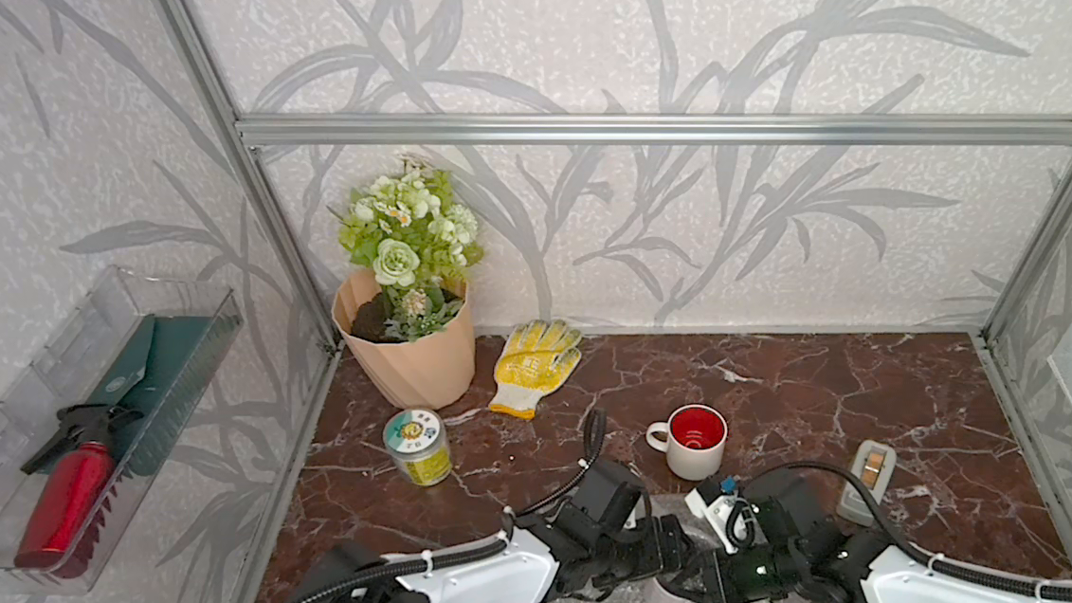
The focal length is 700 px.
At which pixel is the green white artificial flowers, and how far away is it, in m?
(420, 247), 0.967 m
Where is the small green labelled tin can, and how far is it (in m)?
(415, 436), 0.989 m
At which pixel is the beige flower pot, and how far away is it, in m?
(438, 369), 1.008 m
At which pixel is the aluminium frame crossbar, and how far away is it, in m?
(258, 130), 0.952 m
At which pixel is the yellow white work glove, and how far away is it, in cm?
(536, 359), 116.2 cm
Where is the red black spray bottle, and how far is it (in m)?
(74, 470), 0.612 m
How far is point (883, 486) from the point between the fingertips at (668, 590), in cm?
37.0
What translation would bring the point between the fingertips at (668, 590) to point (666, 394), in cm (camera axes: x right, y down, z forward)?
1.3, -23.3, 30.8
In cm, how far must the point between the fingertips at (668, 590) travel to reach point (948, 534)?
43.0
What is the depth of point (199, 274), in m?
0.922
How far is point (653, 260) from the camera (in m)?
1.159
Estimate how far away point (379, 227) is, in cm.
92.7
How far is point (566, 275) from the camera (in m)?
1.185
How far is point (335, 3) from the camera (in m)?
0.850
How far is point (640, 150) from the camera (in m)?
1.008
